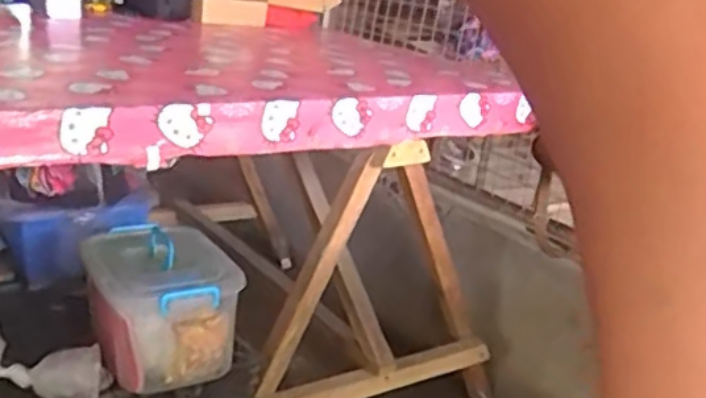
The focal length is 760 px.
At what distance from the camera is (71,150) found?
106.9 cm

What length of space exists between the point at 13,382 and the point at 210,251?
16.25 inches

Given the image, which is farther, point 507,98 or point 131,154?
point 507,98

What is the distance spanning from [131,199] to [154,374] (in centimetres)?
57.0

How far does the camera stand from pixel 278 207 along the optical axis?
2.697 m

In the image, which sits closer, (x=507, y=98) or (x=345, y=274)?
(x=507, y=98)

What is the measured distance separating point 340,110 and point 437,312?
954 millimetres

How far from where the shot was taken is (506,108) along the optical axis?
1.599m

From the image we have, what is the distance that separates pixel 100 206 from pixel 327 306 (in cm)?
56.7

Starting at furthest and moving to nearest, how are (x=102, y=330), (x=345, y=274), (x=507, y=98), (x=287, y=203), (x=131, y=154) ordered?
(x=287, y=203) → (x=345, y=274) → (x=507, y=98) → (x=102, y=330) → (x=131, y=154)

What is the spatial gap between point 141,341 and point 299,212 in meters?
1.397

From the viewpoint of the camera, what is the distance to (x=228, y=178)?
274.5 centimetres

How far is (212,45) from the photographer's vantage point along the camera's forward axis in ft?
6.984

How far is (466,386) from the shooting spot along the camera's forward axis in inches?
79.35

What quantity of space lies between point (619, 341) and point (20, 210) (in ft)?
5.840

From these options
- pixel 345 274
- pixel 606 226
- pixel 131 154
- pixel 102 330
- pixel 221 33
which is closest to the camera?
pixel 606 226

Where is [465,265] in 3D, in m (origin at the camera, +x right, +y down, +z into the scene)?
(0.303, 0.179, 2.044)

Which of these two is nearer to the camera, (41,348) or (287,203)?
(41,348)

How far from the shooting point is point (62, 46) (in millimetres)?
1900

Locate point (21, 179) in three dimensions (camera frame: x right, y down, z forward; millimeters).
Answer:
(-724, -42, 1685)

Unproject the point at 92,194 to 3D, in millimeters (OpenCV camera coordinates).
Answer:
(-567, -10, 1679)

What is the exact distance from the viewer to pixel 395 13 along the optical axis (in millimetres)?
2376

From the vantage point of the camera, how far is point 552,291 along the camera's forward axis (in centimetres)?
179.1
